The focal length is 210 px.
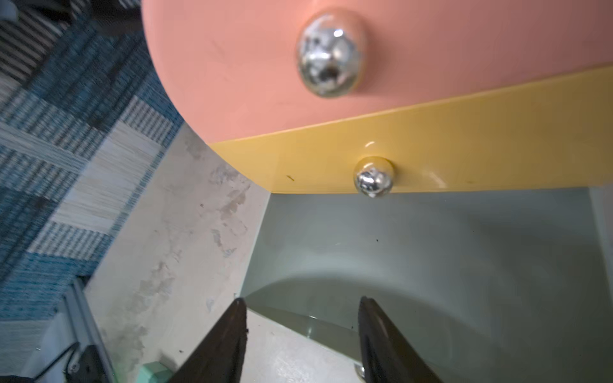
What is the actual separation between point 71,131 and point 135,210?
0.20 meters

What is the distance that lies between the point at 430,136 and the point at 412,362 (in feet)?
0.24

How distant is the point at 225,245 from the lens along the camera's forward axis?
13.64 inches

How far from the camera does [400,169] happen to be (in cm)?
11.5

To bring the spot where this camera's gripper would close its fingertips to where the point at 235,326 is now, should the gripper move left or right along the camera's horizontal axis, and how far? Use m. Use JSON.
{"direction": "left", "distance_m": 0.026}

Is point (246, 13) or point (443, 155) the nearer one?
point (246, 13)

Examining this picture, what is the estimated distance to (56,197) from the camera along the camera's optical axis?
1.562 ft

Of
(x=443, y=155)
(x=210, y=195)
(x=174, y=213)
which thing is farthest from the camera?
(x=174, y=213)

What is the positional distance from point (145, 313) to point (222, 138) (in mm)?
406

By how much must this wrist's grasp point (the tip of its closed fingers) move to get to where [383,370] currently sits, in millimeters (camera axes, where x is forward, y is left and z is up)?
(-24, -26, -5)

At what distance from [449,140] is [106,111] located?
0.69 metres

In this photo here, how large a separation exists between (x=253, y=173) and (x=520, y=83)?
147mm

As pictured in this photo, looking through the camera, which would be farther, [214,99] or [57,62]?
[57,62]

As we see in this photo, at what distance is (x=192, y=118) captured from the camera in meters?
0.12

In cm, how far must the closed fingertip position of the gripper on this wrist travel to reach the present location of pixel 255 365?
22.0

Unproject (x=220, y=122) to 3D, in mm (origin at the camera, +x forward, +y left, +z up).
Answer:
(115, 44, 34)

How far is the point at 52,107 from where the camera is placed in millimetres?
440

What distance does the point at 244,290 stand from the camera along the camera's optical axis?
0.18 metres

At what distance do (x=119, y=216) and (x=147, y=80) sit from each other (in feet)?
1.12

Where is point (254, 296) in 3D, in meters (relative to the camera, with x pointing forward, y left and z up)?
(0.189, 0.042, -0.087)

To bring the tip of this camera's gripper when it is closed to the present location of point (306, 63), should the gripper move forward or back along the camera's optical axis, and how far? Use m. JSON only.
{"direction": "back", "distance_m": 0.037}

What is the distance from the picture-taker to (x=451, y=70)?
6.2cm

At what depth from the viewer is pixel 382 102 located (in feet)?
0.25

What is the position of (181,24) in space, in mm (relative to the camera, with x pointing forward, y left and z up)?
(73, 41, 52)

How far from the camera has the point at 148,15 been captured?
74 mm

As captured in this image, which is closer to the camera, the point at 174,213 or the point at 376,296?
the point at 376,296

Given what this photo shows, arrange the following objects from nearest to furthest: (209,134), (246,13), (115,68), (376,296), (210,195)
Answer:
1. (246,13)
2. (209,134)
3. (376,296)
4. (210,195)
5. (115,68)
